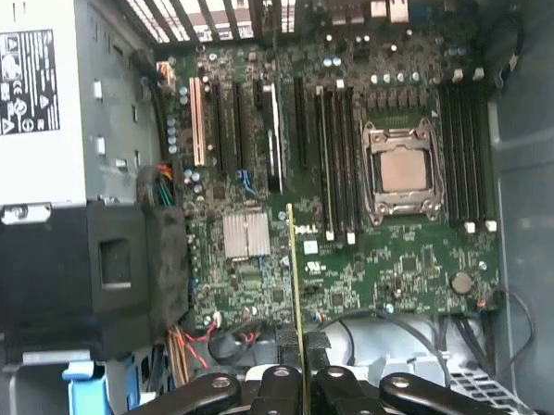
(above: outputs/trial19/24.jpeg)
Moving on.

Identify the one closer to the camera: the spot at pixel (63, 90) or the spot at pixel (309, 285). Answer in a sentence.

The spot at pixel (63, 90) is nearer.

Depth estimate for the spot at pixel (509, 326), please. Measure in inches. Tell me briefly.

14 inches, roughly.

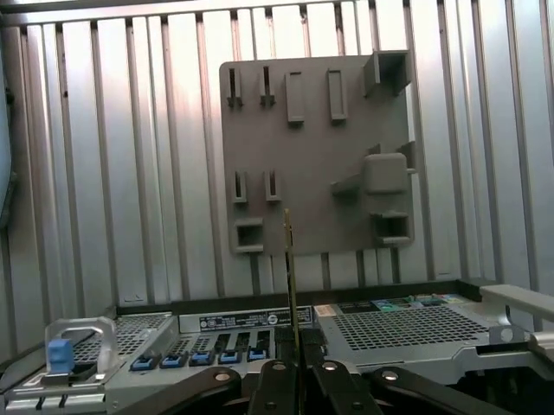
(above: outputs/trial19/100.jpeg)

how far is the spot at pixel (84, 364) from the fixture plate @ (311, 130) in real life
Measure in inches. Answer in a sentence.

My estimate is 12 inches.

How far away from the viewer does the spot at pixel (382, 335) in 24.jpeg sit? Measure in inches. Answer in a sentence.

It's roughly 15 inches from the lens.

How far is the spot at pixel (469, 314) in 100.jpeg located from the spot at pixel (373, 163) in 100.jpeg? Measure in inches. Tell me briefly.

Roughly 7 inches.

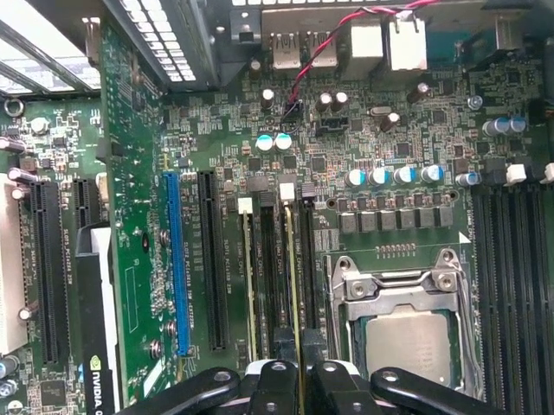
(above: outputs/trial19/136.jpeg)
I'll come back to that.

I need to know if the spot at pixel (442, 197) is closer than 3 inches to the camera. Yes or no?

No

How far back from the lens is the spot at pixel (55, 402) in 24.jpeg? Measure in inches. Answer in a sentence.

That's 11 inches.

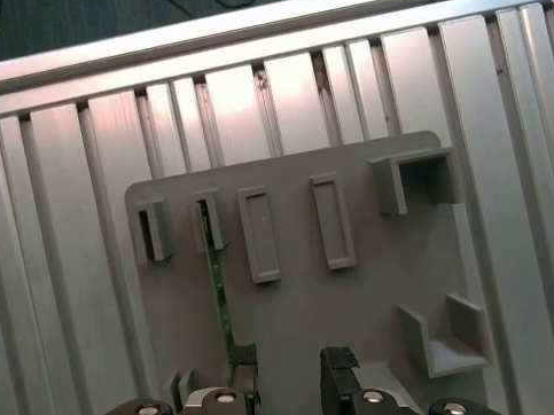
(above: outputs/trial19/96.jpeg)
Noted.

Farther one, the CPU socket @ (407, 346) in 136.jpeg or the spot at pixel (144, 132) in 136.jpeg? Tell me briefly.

The CPU socket @ (407, 346) in 136.jpeg.

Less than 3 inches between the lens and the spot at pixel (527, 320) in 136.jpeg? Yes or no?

No

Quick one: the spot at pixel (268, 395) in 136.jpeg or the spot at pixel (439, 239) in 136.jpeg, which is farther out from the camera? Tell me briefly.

Farther: the spot at pixel (439, 239) in 136.jpeg

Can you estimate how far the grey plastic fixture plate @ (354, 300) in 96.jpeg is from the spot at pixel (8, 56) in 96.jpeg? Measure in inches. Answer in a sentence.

The distance is about 46 inches.

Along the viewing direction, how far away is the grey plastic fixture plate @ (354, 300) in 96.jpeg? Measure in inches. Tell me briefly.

12 inches or so.

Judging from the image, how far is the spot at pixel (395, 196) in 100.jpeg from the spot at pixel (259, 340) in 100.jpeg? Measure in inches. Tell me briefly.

Straight line: 7 inches.

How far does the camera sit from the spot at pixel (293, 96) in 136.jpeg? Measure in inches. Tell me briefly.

6 inches.

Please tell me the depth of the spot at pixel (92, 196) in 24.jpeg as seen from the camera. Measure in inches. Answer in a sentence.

The camera is 9 inches from the spot at pixel (92, 196) in 24.jpeg.

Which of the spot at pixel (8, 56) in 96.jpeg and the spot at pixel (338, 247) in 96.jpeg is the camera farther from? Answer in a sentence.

The spot at pixel (8, 56) in 96.jpeg is further away.

